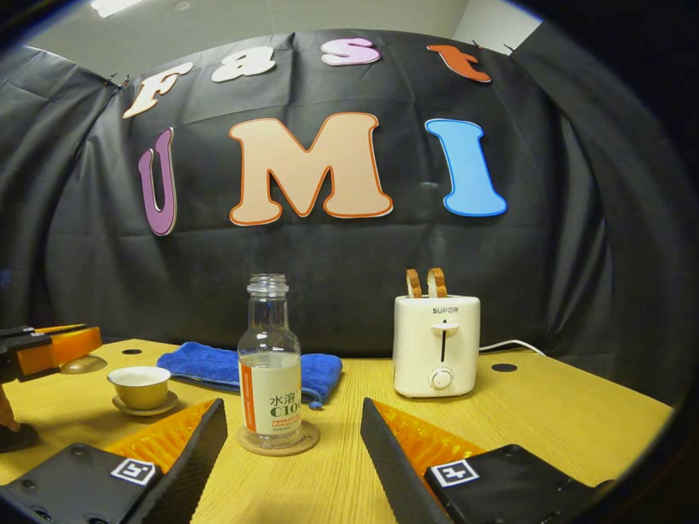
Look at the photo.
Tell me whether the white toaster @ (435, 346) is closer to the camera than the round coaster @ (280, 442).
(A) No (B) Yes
A
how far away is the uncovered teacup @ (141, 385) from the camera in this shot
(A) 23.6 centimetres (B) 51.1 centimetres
A
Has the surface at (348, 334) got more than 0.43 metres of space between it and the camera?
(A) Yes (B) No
A
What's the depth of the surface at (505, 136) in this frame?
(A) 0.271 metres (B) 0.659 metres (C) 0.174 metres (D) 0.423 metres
B
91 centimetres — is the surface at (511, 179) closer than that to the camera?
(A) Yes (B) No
A
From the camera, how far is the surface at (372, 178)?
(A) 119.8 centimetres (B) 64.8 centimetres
B
